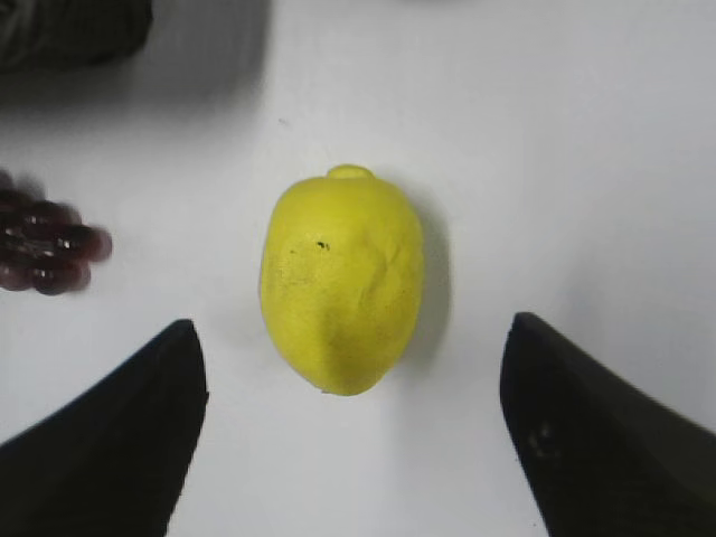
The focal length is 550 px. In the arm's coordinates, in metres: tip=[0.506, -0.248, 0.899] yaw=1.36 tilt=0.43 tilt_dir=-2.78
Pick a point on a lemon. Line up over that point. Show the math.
Lemon: pixel (342, 281)
Where the gripper would land: (393, 315)
Offset right in the image ≈ -0.015 m
Offset up in the image ≈ 0.012 m
Image right, in the arm's axes = (cos(yaw), sin(yaw)) = (cos(1.36), sin(1.36)) = (0.209, 0.978)
Image up, in the arm's axes = (-sin(yaw), cos(yaw)) = (-0.978, 0.209)
Move = offset right × image right + offset up × image up = -0.015 × (0.209, 0.978) + 0.012 × (-0.978, 0.209) = (-0.015, -0.012) m
New position = tip + move = (0.506, -0.248) + (-0.015, -0.012) = (0.491, -0.260) m
Distance to move = √((-0.015)² + (-0.012)²) = 0.019 m
Lined up already (within 0.02 m)? 0.019 < 0.02, so yes
